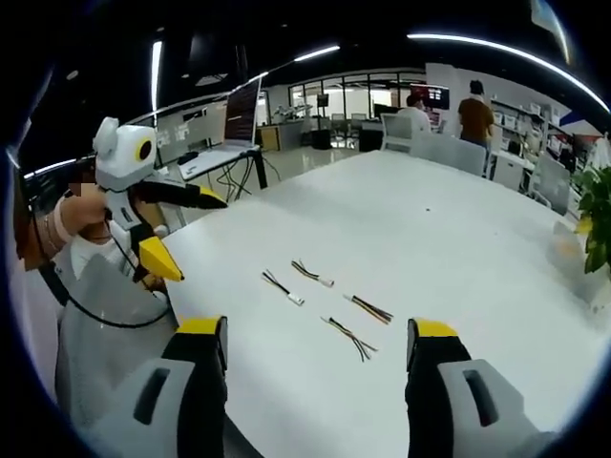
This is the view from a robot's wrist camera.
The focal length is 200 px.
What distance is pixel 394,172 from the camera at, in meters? Approx. 0.749 m.
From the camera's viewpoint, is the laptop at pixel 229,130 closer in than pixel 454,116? Yes.
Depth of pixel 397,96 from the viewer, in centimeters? Approx. 407.6 cm.
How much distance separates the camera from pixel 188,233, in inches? Approx. 19.1 in.
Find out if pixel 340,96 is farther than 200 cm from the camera Yes.
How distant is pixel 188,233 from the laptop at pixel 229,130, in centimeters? Approx. 48.7 cm.
